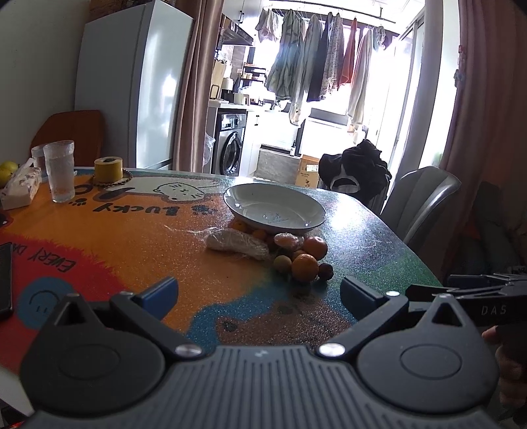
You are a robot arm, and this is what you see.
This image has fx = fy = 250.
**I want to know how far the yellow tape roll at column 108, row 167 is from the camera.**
0.52 m

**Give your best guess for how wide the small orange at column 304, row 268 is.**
0.04 m

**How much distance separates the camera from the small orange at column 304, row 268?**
0.33 m

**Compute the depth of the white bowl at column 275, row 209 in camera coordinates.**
0.53 m

